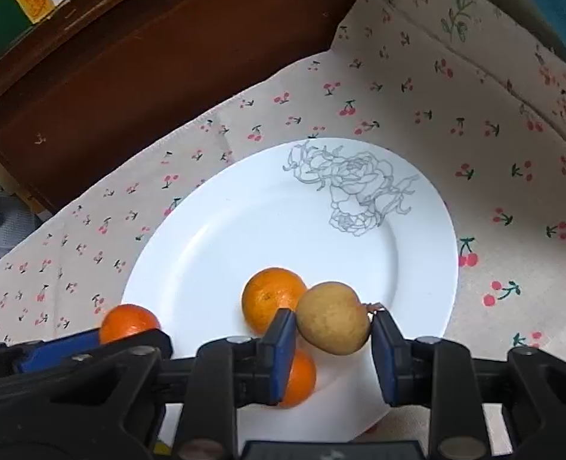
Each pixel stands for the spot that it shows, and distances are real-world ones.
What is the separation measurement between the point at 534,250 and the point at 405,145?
0.375ft

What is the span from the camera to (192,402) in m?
0.073

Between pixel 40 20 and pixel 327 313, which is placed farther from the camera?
pixel 40 20

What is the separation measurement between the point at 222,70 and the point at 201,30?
4.6 centimetres

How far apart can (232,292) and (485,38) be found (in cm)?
20.0

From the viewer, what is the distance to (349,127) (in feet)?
1.011

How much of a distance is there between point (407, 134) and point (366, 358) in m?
0.156

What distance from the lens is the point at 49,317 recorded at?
1.090 ft

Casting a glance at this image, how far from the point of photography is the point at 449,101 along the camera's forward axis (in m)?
0.260

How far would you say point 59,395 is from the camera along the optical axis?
7.3cm

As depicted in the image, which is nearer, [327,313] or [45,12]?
[327,313]

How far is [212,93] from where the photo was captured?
41.2 centimetres

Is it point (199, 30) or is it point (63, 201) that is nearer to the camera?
point (199, 30)

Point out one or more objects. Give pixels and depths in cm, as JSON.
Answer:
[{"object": "small pear", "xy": [333, 317], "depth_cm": 14.1}]

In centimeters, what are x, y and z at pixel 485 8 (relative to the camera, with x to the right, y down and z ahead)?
(10.1, -11.3, 18.8)

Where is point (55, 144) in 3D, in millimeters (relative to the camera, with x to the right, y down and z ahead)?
(-246, -88, 427)

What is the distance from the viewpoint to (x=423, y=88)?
282mm

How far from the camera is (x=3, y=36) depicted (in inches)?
12.61
